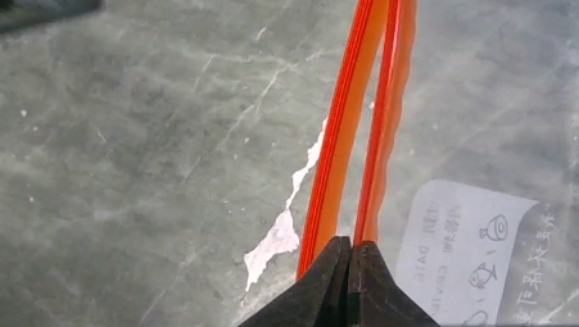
- How much distance separates the camera from pixel (x=69, y=310)?
A. 44 centimeters
B. 29 centimeters
- B
- pixel (x=239, y=68) or pixel (x=493, y=278) nearer to camera
A. pixel (x=493, y=278)
B. pixel (x=239, y=68)
- A
- Estimate the distance from the camera to pixel (x=412, y=198).
A. 23 centimeters
B. 15 centimeters
- A
- i need the depth for pixel (x=389, y=166)
A. 24 centimeters
B. 46 centimeters
- A
- depth of pixel (x=241, y=140)
A. 56 centimeters
B. 12 centimeters
C. 26 centimeters
D. 6 centimeters
- C
- How far is pixel (x=7, y=208) from where the picture was taken?
A. 104 centimeters
B. 31 centimeters
C. 57 centimeters
D. 17 centimeters
- B
